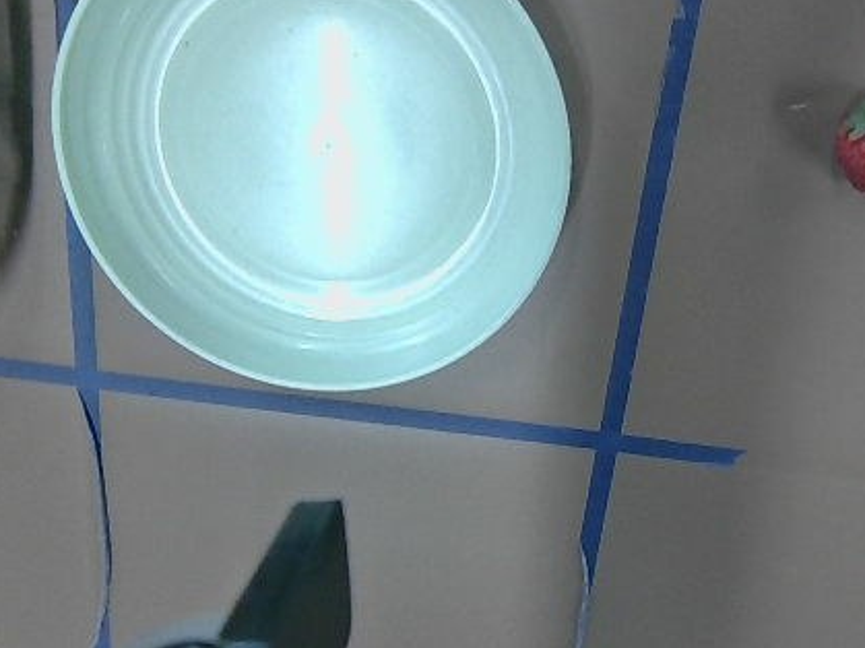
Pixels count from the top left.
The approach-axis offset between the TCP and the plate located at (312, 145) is 23.6 cm.
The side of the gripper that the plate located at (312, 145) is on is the left.
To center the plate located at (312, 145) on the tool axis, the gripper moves 11.7 cm left and 4.7 cm up.
